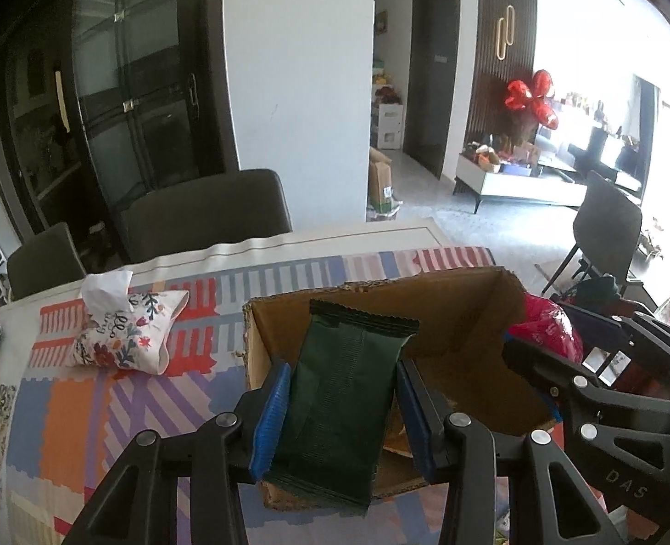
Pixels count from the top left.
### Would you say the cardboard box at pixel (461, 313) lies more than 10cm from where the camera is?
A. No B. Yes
B

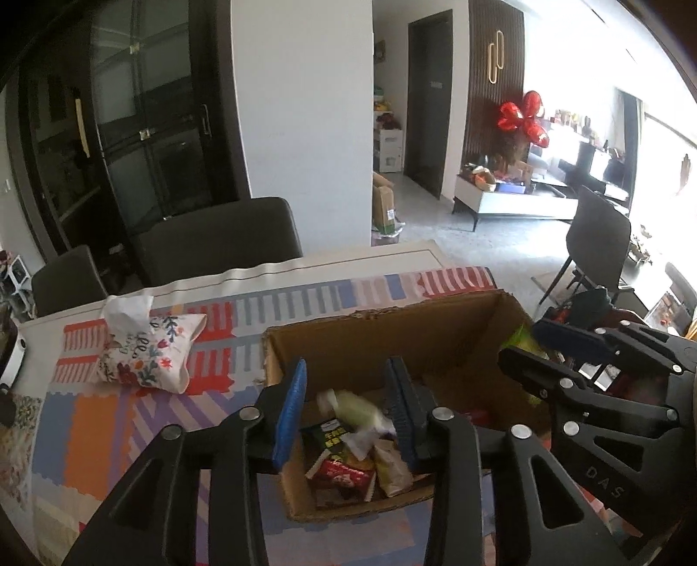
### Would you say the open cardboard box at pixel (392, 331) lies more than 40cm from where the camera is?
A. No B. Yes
A

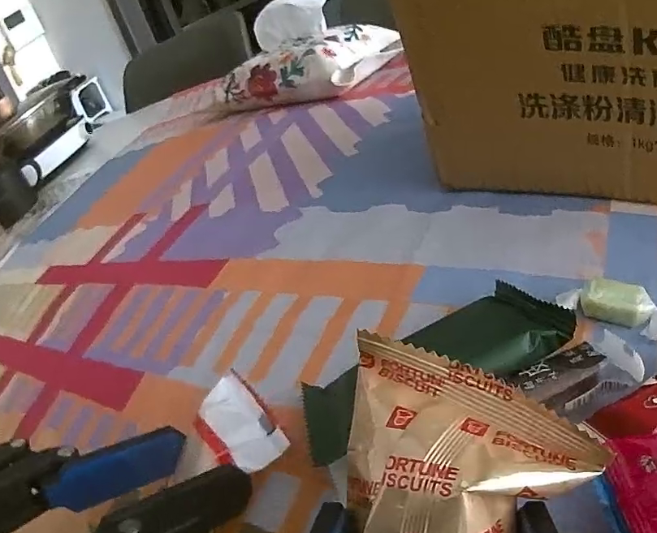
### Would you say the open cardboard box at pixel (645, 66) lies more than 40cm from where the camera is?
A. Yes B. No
B

